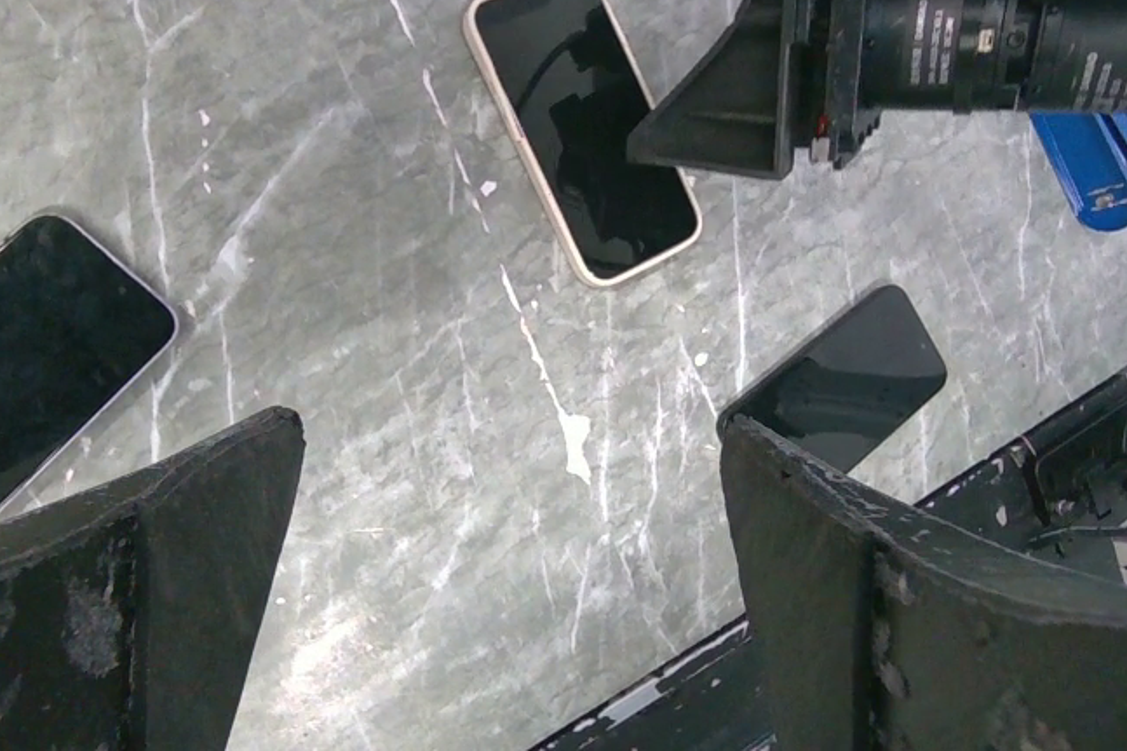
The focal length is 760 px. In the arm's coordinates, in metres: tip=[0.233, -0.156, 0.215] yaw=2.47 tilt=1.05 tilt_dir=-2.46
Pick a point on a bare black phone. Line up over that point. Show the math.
Bare black phone: at (849, 375)
Where the gripper would land: (369, 425)
Offset right in the image ≈ 0.263 m
Offset up in the image ≈ 0.032 m
Image right, in the arm's axes = (cos(yaw), sin(yaw)) = (cos(2.47), sin(2.47)) = (-0.783, 0.622)
Image up, in the arm's axes = (-sin(yaw), cos(yaw)) = (-0.622, -0.783)
Move = offset right × image right + offset up × image up = 0.263 × (-0.783, 0.622) + 0.032 × (-0.622, -0.783) = (-0.226, 0.139) m
Target = tip + move = (0.233, -0.156) + (-0.226, 0.139) = (0.007, -0.017) m
Length of the move = √((-0.226)² + 0.139²) = 0.265 m
Lined up before the move (within 0.02 m)? 0.265 ≥ 0.02, so no
